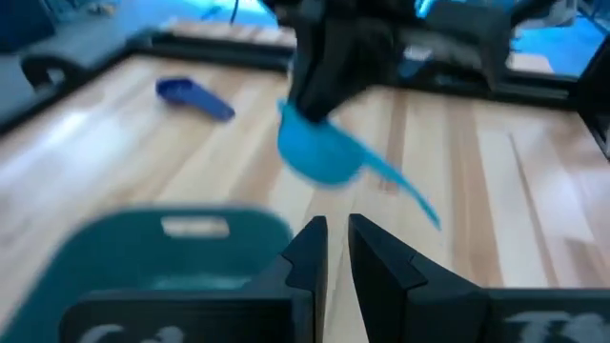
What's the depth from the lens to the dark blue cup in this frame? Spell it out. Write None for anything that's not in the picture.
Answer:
four hundred thirty-eight millimetres
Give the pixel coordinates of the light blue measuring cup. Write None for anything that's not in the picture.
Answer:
(319, 153)
